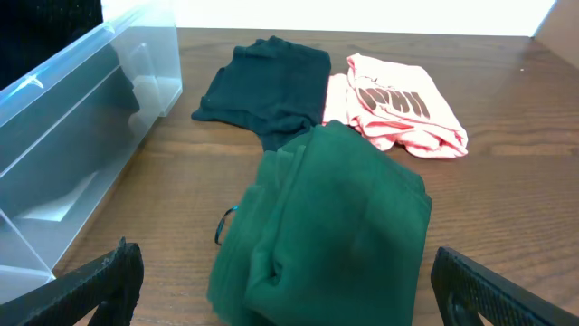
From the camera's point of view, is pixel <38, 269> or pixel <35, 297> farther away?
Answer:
pixel <38, 269>
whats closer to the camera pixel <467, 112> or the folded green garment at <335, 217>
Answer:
folded green garment at <335, 217>
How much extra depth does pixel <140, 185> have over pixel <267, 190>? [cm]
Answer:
8.4
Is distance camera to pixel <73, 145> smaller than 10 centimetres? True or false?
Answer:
false
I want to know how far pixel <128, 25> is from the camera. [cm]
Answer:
24.4
